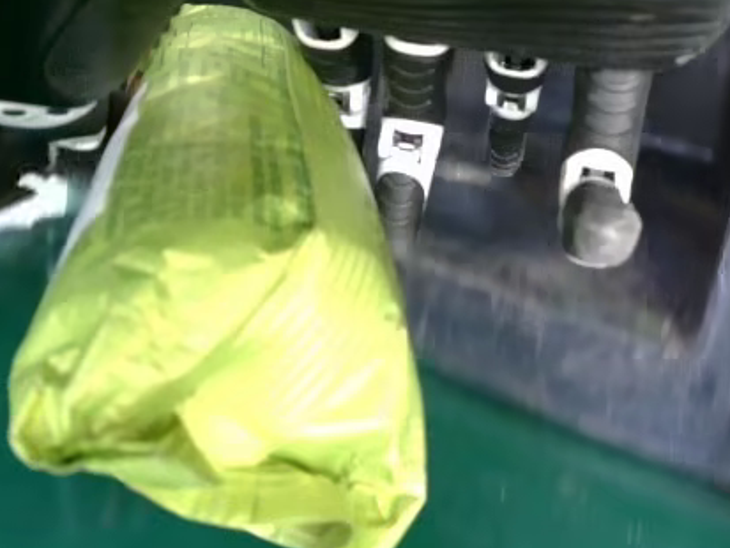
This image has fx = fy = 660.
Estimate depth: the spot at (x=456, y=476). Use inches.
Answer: 7.5 in
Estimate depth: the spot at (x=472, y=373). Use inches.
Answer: 8.7 in
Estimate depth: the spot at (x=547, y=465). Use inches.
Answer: 7.7 in
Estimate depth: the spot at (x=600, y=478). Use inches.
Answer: 7.5 in
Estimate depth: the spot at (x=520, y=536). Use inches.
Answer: 6.7 in
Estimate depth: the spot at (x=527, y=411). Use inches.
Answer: 8.3 in
